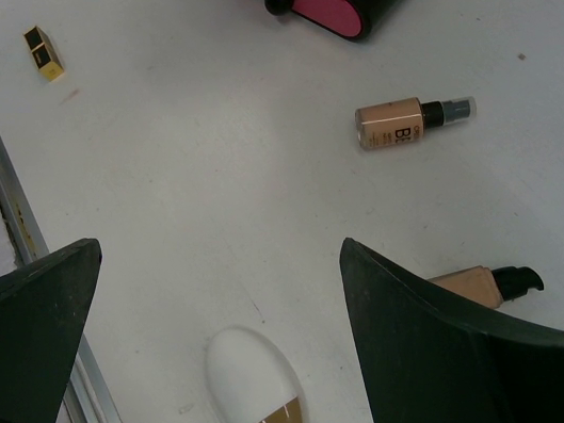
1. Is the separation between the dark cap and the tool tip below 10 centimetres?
No.
